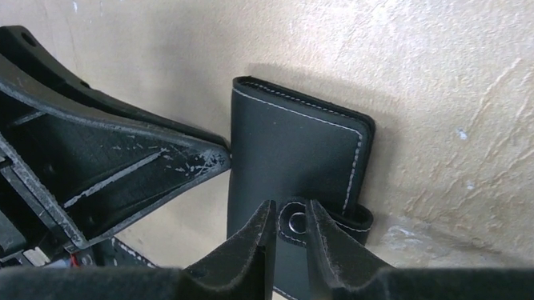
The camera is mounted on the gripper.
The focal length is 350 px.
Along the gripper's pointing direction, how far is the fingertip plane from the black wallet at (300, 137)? ~2.3 centimetres
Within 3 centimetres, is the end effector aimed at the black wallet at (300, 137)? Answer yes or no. yes
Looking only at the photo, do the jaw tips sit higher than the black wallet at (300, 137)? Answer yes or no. no
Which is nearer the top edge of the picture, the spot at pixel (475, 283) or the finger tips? the finger tips
